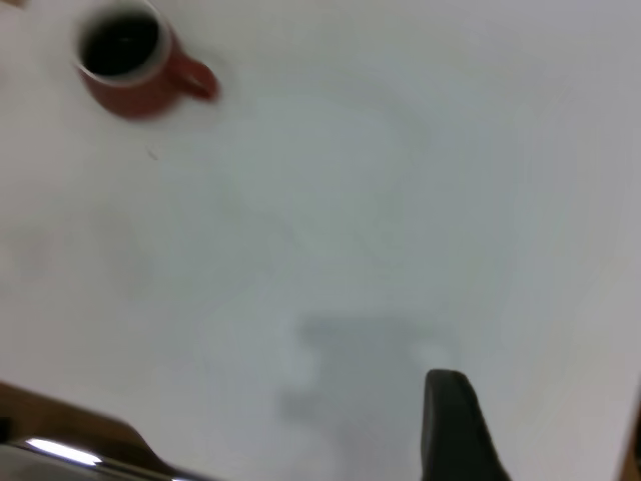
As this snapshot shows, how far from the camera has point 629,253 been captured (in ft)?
2.05

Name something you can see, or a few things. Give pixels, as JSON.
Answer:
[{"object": "cup", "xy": [134, 69]}]

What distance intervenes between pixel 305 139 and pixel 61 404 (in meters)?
0.34

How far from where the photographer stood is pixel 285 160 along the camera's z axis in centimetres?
61.0

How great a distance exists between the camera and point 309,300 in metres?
0.59

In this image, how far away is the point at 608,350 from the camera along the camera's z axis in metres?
0.61

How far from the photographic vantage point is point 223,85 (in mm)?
616

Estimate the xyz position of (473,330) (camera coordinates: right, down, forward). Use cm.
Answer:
(15.5, 8.3, 60.0)

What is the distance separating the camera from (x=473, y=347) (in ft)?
1.96

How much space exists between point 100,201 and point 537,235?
433 mm

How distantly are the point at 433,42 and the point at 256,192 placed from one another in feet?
0.80

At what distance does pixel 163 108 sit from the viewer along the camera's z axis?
1.975 ft

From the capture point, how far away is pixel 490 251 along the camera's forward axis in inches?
24.14

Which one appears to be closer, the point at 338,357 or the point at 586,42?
the point at 338,357

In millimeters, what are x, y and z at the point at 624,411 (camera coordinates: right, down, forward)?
(303, 162, 602)

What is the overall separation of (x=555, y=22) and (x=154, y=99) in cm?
42.6
